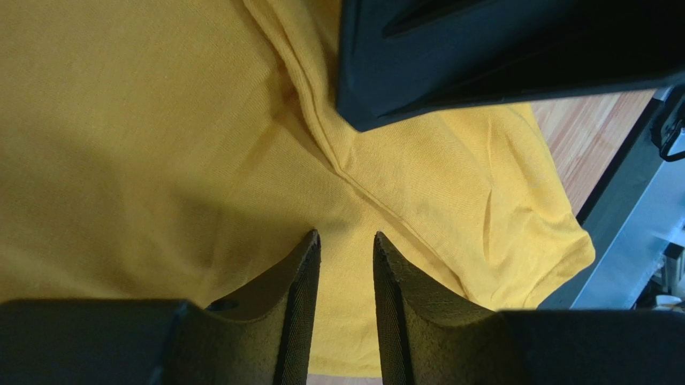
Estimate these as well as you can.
Q1. Which is more close to camera, the surface at (200, 225) or the surface at (91, 125)?
[a] the surface at (200, 225) [b] the surface at (91, 125)
A1. [b]

Q2. The cloth at (161, 120) is how far from the camera?
[a] 449 mm [b] 100 mm [c] 165 mm [d] 273 mm
A2. [b]

Q3. Which of the surface at (450, 252) and the surface at (466, 23) is at the front, depth-wise?
[a] the surface at (466, 23) [b] the surface at (450, 252)
A3. [a]

Q4. Compute the depth of the surface at (364, 38) in camera coordinates.
[a] 40 mm [b] 113 mm [c] 79 mm [d] 56 mm
A4. [c]

Q5. Between the surface at (250, 128) and the surface at (118, 104), what's closest to the camera?
[a] the surface at (250, 128) [b] the surface at (118, 104)
A5. [b]

